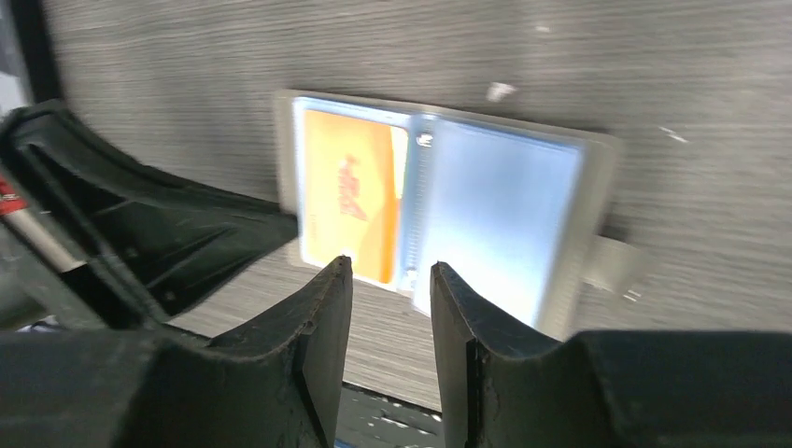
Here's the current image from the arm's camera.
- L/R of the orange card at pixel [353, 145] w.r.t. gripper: Left
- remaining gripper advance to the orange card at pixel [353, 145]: 6.9 centimetres
